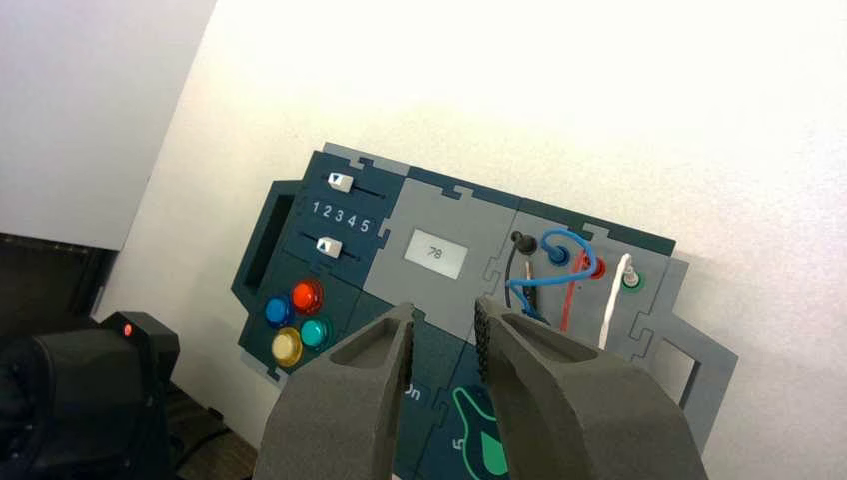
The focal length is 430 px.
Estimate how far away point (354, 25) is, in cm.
53.3
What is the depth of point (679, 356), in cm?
30.9
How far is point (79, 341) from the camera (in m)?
0.379
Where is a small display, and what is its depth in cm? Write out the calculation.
Location: (436, 254)
Endpoints: (430, 269), (441, 238)
Span in pixels = √((441 - 430)² + (269 - 238)²) = 33 px
Physical span ≈ 2.5 cm
Depth = focal length × physical span / span in pixels = 430 × 2.5 / 33 = 32.6 cm
